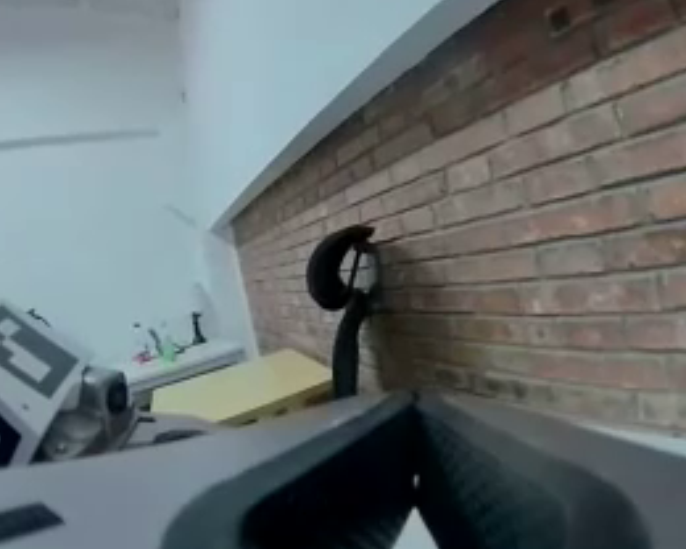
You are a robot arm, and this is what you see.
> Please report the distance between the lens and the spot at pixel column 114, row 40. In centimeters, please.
216.0 cm
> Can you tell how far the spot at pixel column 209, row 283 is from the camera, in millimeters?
2301 mm
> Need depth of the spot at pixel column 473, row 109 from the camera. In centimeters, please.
60.7 cm
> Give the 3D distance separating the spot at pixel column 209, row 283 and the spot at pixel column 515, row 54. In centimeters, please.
209.7 cm
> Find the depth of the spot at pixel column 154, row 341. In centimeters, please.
204.9 cm
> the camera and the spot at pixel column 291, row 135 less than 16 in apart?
no
